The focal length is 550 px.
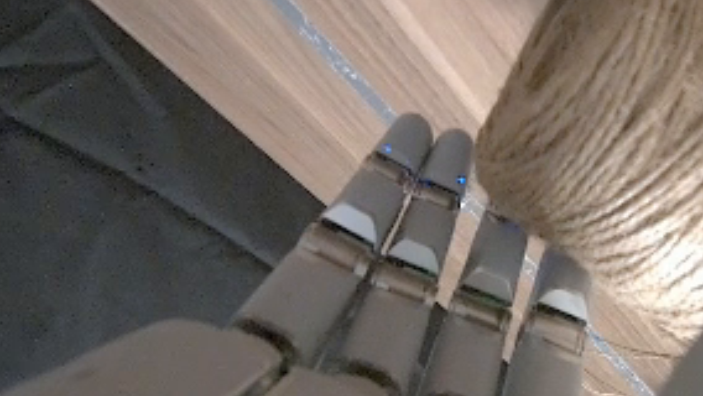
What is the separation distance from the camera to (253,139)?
0.56 metres

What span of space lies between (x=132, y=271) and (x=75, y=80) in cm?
14.8

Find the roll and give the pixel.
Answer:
[647, 112]

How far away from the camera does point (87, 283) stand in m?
0.53

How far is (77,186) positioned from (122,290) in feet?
0.28

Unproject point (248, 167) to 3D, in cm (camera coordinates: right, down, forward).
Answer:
(-9.0, -2.4, 57.3)

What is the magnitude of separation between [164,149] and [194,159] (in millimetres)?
24

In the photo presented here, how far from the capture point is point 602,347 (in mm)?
433

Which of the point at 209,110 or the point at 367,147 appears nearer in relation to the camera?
the point at 367,147

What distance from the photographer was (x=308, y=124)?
0.44 m

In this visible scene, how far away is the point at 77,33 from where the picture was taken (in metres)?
0.53

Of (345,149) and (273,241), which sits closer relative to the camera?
(345,149)

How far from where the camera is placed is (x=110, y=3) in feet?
1.63

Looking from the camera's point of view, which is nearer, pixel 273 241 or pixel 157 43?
pixel 157 43

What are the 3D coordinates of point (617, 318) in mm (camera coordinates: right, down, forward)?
(193, 79, 362)

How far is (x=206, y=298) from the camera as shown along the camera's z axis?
1.827 ft

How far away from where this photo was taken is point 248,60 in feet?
1.34

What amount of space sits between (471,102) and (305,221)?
34.5cm
